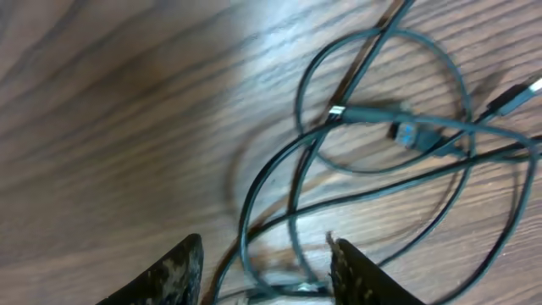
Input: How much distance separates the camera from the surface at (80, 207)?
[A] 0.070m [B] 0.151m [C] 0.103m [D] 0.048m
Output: B
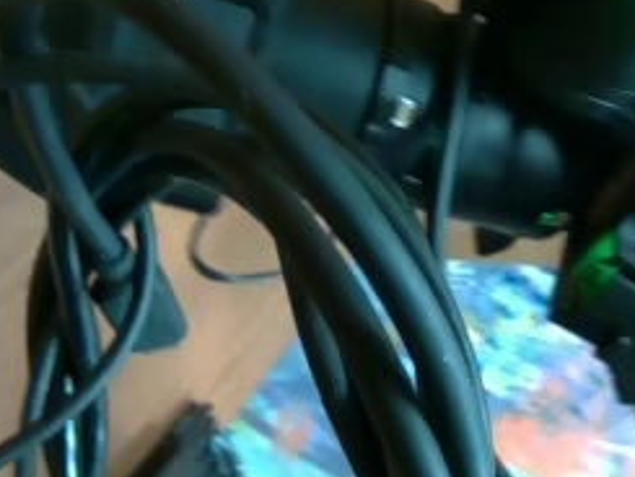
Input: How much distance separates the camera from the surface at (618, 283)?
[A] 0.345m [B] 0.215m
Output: B
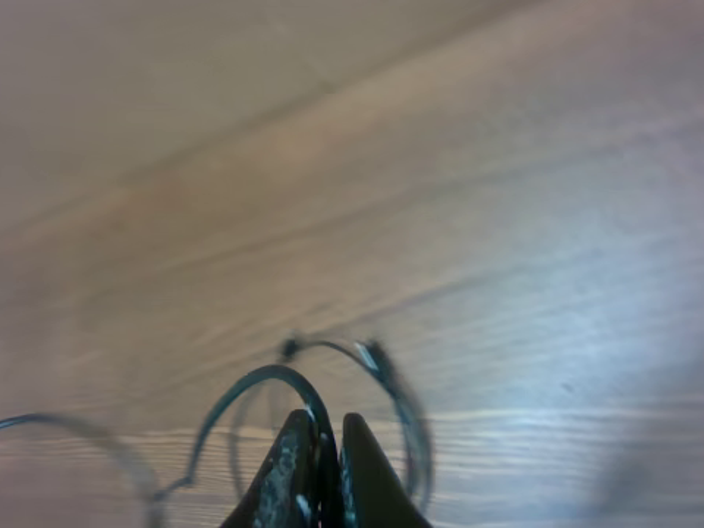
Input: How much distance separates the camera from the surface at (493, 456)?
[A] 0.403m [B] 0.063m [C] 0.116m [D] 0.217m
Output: A
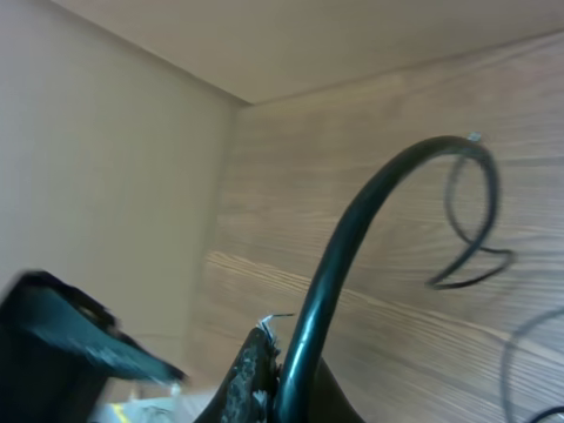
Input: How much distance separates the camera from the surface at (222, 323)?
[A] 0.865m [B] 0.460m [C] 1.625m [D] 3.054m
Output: A
